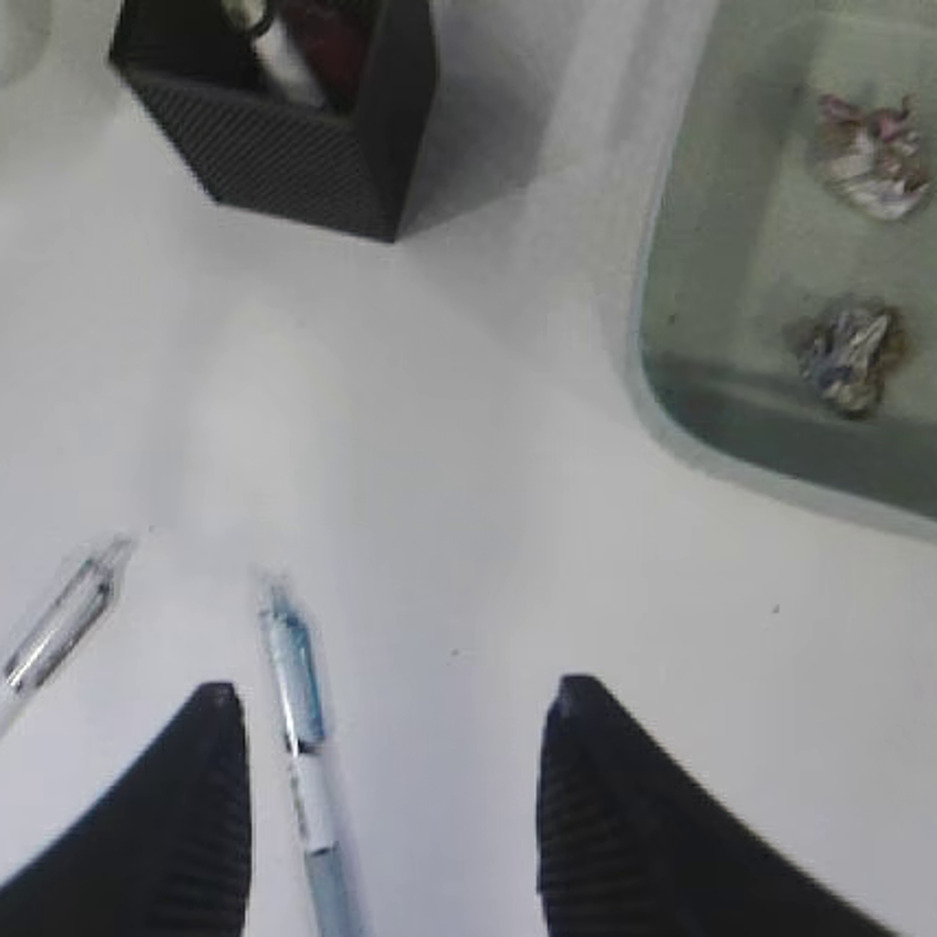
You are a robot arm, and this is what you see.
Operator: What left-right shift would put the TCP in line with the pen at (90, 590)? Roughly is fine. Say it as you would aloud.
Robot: Left by ten centimetres
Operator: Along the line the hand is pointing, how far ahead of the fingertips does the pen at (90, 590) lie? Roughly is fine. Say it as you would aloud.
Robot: Twenty-four centimetres
